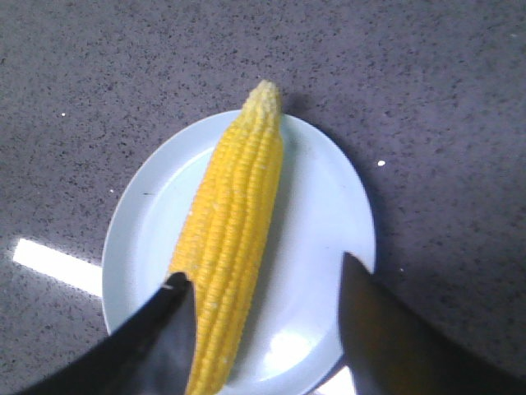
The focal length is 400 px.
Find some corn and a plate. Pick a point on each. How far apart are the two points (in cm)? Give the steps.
Corn: at (219, 247), depth ≈ 21.2 cm
Plate: at (322, 218), depth ≈ 23.4 cm
Offset in the image plane ≈ 5.9 cm
Depth offset = 23.4 − 21.2 = 2.2 cm
Straight-line distance = √(offset in the image plane² + depth offset²) = √(5.9² + 2.2²) = 6.3 cm
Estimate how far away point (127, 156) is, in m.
0.325
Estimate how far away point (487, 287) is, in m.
0.200
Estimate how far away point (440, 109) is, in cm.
23.3
